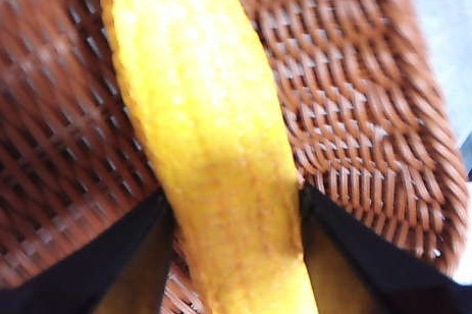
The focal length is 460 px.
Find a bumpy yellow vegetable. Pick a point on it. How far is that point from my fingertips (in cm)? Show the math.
Where the fingertips would meet: pixel (240, 216), depth ≈ 12.3 cm
Bumpy yellow vegetable: pixel (200, 135), depth ≈ 11.3 cm
Forward = object depth - fingertip depth = 11.3 - 12.3 = -1.0 cm
Right of the fingertips ≈ -1.0 cm
Down from the fingertips ≈ -2.2 cm
Straight-line distance = sqrt(forward^2 + right^2 + down^2) = sqrt((-1.0)^2 + (-1.0)^2 + (-2.2)^2) = 2.6 cm
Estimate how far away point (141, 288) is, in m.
0.10
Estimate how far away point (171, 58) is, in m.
0.11
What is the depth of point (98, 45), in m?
0.15
